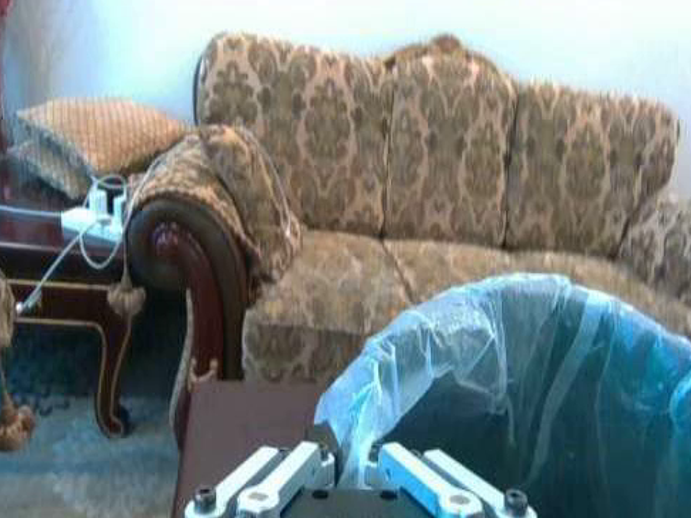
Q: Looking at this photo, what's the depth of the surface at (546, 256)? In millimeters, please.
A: 1858 mm.
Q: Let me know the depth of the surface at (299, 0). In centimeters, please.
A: 188.6 cm.
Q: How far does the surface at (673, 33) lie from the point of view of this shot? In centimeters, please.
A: 220.8 cm.
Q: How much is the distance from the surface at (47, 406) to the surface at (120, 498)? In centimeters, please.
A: 39.8 cm.
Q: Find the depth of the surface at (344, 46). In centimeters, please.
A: 196.2 cm.
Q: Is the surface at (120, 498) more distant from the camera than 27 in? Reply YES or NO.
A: YES.
